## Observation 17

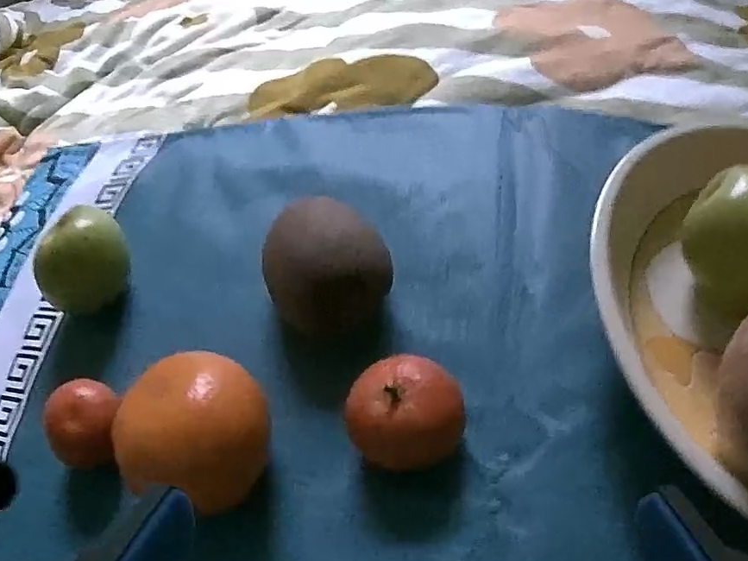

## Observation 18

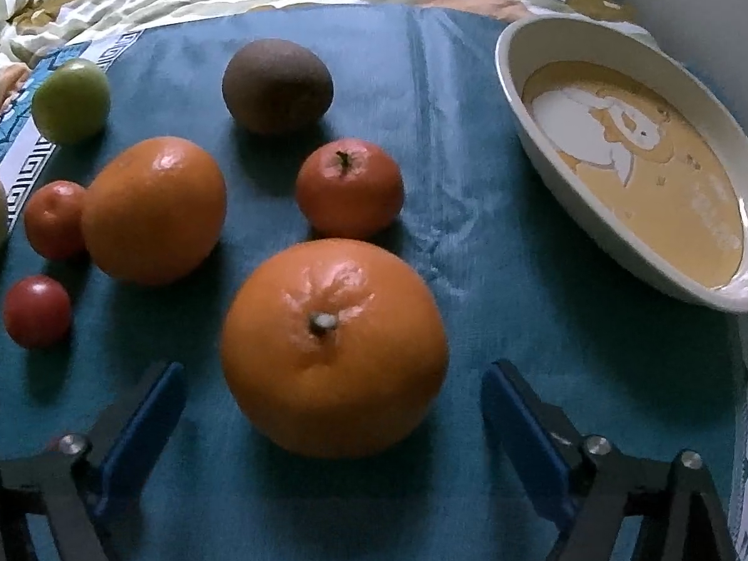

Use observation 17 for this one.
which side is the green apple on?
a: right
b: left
a

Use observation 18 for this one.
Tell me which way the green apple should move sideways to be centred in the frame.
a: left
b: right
b

